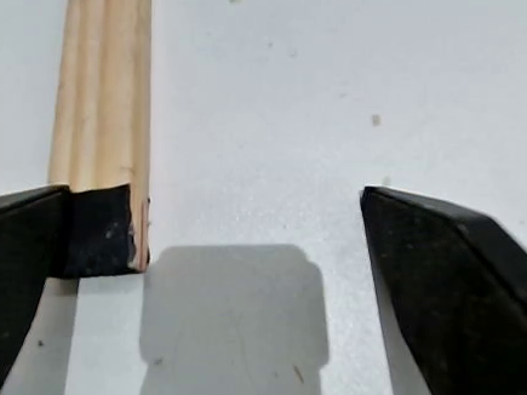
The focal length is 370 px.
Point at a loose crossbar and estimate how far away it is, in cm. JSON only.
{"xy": [104, 55], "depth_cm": 10.9}
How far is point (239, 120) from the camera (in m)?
0.107
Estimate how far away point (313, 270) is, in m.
0.092
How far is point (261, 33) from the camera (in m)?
0.115
